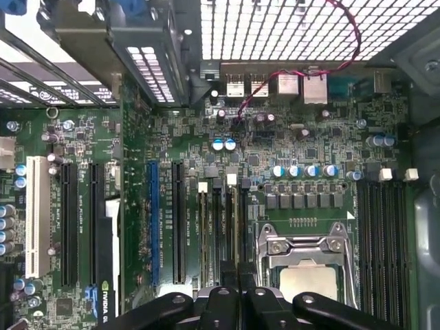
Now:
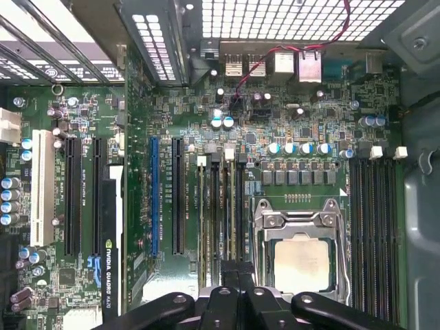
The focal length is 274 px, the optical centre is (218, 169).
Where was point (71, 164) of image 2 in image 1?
[67, 191]
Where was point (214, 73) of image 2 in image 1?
[215, 94]
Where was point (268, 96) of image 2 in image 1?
[271, 117]
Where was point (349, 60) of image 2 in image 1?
[356, 78]
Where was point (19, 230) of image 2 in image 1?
[14, 259]
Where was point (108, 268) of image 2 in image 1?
[105, 312]
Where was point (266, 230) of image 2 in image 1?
[271, 257]
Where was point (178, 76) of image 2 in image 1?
[177, 99]
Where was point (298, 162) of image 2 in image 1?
[303, 185]
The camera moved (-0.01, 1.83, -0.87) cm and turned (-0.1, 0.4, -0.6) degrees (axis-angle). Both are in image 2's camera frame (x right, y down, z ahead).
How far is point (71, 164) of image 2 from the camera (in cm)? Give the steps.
In image 1: (67, 191)
Lens distortion: small
Without the rotation = (67, 191) rotated by (0.1, -0.4, 0.6) degrees = (64, 189)
Disparity in y = 189 - 164 = 25 px
Pixels from centre = 189 - 169 = 20 px
Depth = (focal length * move down - pixels from centre * move ahead) / disparity = (274 * 1.83 - 20 * (-0.87)) / 25 = (501.42 - (-17.4)) / 25 = 518.82 / 25 = 20.8 cm
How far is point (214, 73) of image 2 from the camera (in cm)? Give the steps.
In image 1: (215, 94)
Lens distortion: small
Without the rotation = (215, 94) rotated by (0.1, -0.4, 0.6) degrees = (214, 93)
Disparity in y = 93 - 73 = 20 px
Pixels from centre = 93 - 169 = -76 px
Depth = (focal length * move down - pixels from centre * move ahead) / disparity = (274 * 1.83 - (-76) * (-0.87)) / 20 = (501.42 - 66.12) / 20 = 435.3 / 20 = 21.8 cm
